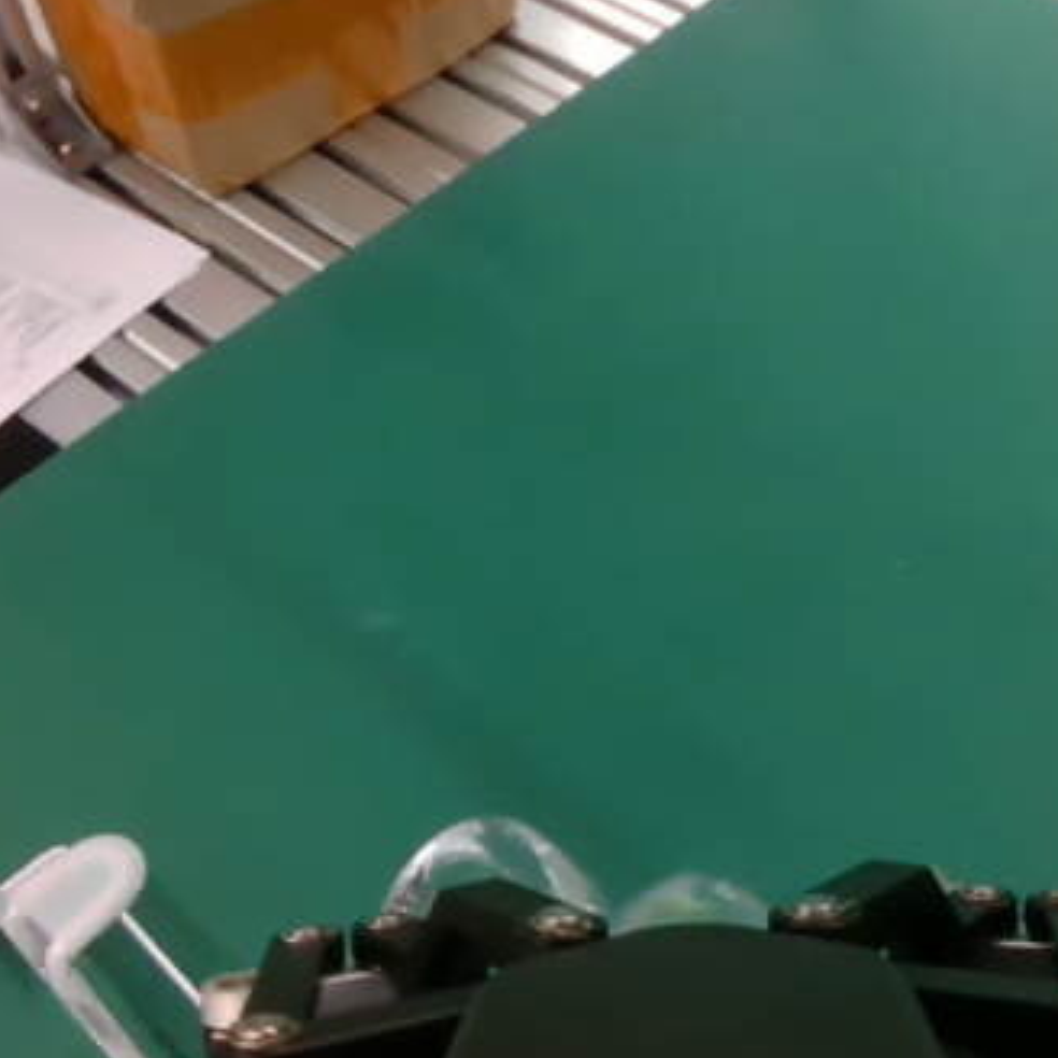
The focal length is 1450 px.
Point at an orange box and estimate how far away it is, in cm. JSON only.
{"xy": [249, 24], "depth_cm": 63.4}
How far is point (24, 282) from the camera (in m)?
0.644
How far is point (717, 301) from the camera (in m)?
0.631
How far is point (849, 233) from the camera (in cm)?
65.7
